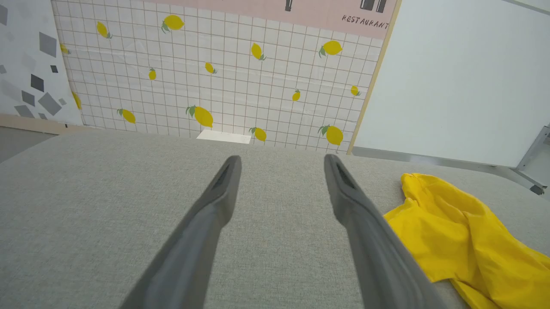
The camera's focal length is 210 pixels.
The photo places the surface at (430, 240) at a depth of 22.7 cm.
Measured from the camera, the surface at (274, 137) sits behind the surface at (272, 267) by 75.5 cm.
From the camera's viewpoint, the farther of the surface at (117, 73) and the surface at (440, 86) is the surface at (440, 86).
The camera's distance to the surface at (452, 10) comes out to 85.7 cm.
